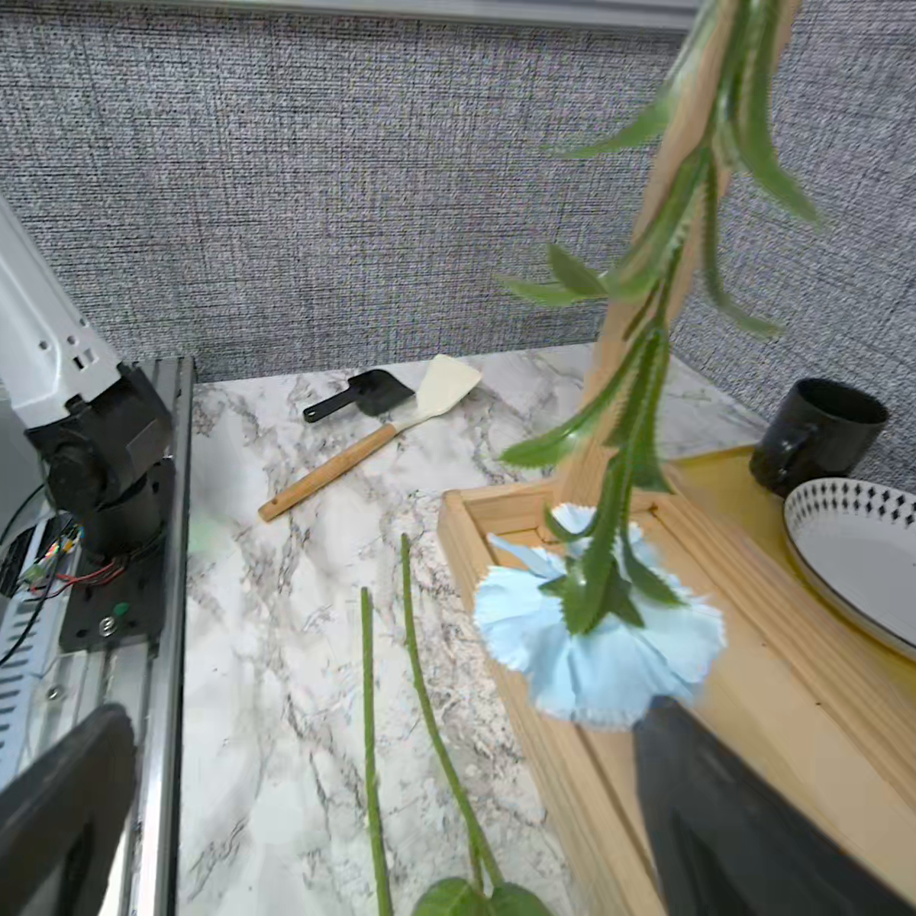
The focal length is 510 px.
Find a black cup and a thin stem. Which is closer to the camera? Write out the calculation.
Black cup: pixel (824, 427), depth ≈ 49.2 cm
Thin stem: pixel (463, 803), depth ≈ 31.7 cm
Compare the depths: 31.7 < 49.2
Closer to the camera: thin stem
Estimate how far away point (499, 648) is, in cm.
15.0
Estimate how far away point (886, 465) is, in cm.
58.0
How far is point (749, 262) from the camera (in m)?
0.717
